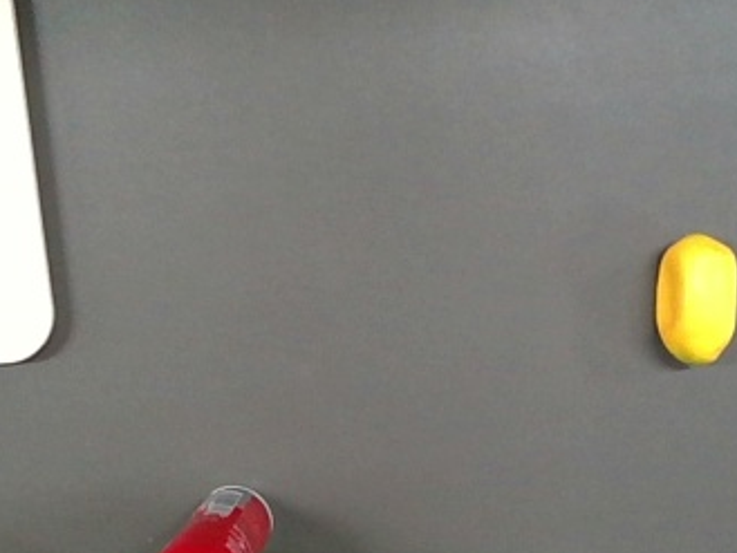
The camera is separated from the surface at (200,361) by 59.7 cm.
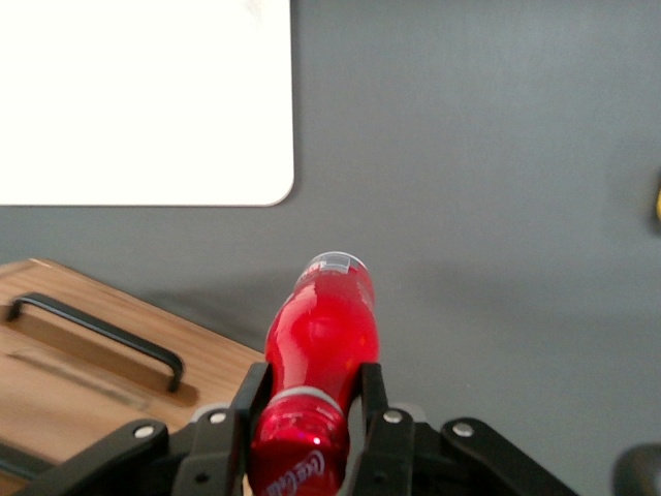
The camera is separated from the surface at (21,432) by 28.5 cm.
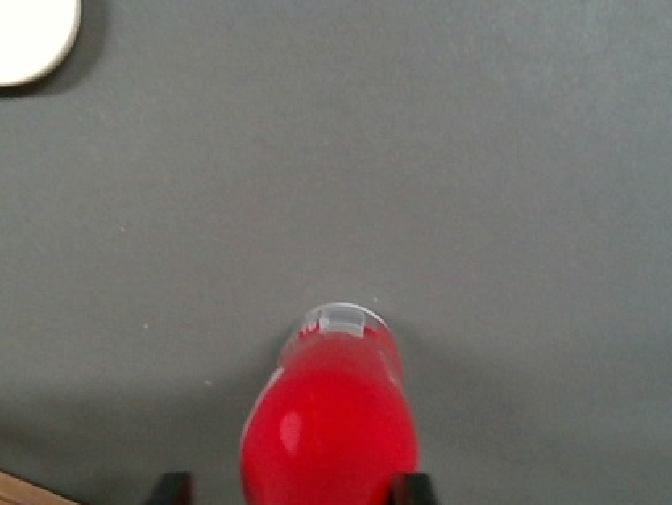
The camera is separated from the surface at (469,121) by 27.6 cm.
